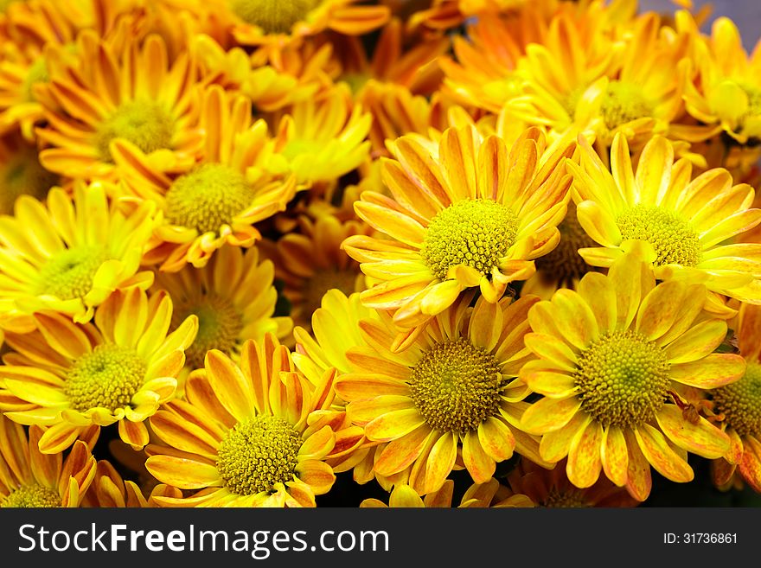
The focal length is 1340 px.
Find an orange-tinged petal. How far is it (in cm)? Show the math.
Pixel: (693, 433)
Edges: (655, 414), (728, 451)
Apparent size = √((728 - 655)² + (451 - 414)²) = 82 px
Physical size ≈ 1.6 cm
Depth = focal length · physical size / apparent size = 1340 · 1.6 / 82 = 26.1 cm
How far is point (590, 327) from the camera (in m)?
0.277
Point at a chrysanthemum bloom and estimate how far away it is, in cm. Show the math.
Pixel: (624, 377)
Edges: (614, 482), (638, 249)
Apparent size = √((638 - 614)² + (482 - 249)²) = 234 px
Physical size ≈ 4.8 cm
Depth = focal length · physical size / apparent size = 1340 · 4.8 / 234 = 27.5 cm
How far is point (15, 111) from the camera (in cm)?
38.3
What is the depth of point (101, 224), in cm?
34.4
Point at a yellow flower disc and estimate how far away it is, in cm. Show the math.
Pixel: (470, 236)
Edges: (421, 255), (517, 217)
Apparent size = √((517 - 421)² + (255 - 217)²) = 103 px
Physical size ≈ 2.2 cm
Depth = focal length · physical size / apparent size = 1340 · 2.2 / 103 = 28.6 cm
